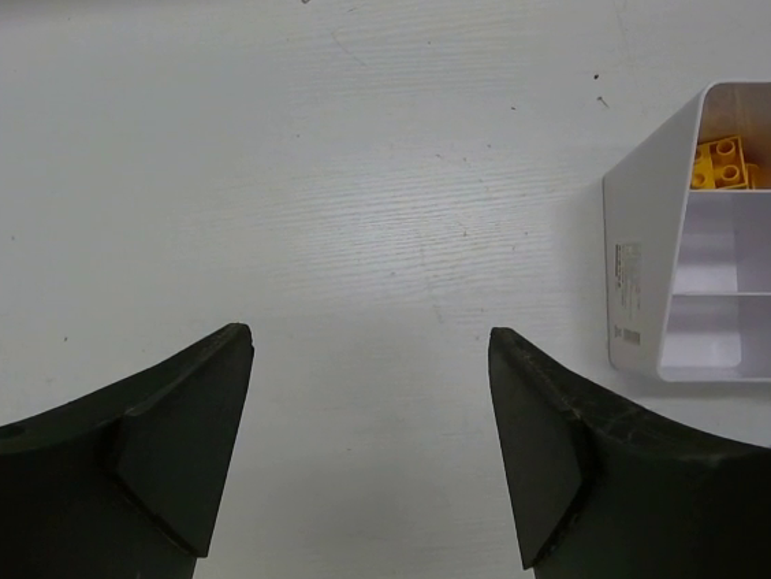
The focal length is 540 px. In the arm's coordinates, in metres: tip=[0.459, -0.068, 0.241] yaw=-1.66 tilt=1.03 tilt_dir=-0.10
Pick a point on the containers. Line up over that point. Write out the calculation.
Containers: at (637, 274)
Going straight down, the gripper lands at: (379, 350)
Offset right in the picture: about 0.157 m
Offset up in the picture: about 0.044 m
Picture right, in the arm's axes = (cos(yaw), sin(yaw)) = (cos(-1.66), sin(-1.66)) = (-0.089, -0.996)
Picture up, in the arm's axes = (-sin(yaw), cos(yaw)) = (0.996, -0.089)
Move = offset right * picture right + offset up * picture up = 0.157 * (-0.089, -0.996) + 0.044 * (0.996, -0.089) = (0.030, -0.160) m
Goal = tip + move = (0.459, -0.068) + (0.030, -0.160) = (0.489, -0.228) m
Distance to move = sqrt(0.030^2 + (-0.160)^2) = 0.163 m
Lined up before the move (within 0.02 m)? 0.163 >= 0.02, so no
